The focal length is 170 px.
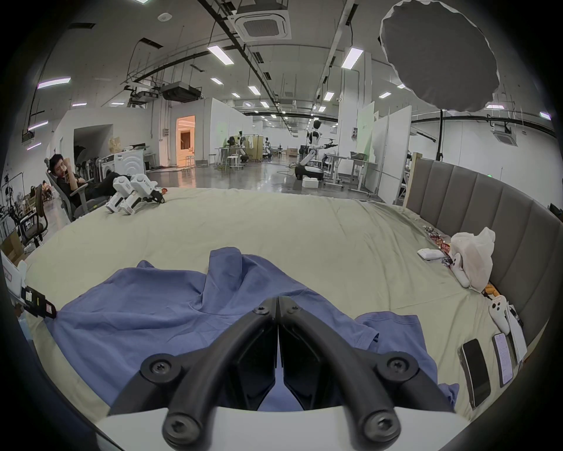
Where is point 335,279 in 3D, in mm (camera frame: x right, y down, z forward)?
(118, 118, 342)

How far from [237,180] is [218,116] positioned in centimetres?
428.8

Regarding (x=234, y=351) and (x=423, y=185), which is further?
(x=423, y=185)

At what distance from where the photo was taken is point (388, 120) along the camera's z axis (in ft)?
7.86

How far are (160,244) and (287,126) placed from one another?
23.853 ft

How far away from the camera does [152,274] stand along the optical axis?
266mm

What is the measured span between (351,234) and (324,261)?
204 millimetres

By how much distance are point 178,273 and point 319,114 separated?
302.70 inches

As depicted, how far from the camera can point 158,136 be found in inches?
196.01

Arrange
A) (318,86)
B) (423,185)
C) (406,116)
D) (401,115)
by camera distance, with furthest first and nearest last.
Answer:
(318,86)
(401,115)
(406,116)
(423,185)

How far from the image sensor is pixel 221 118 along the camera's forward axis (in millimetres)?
5939

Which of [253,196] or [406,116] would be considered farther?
[406,116]

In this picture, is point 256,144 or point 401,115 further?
point 256,144

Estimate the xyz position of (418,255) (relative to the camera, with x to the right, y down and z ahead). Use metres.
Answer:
(0.458, 0.097, 0.430)

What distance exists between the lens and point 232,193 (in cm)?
90.1

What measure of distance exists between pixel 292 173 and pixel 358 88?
13.079ft

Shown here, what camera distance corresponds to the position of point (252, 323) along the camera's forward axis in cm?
7.2

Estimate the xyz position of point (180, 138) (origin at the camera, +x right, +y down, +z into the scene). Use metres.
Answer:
(-4.465, -3.872, 5.831)

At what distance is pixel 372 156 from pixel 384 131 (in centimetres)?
61.7

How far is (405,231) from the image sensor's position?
22.79 inches

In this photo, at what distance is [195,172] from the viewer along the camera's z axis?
4799 mm

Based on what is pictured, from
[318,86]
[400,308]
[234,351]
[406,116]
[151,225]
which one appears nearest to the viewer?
[234,351]

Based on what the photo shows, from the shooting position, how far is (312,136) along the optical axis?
3.50m
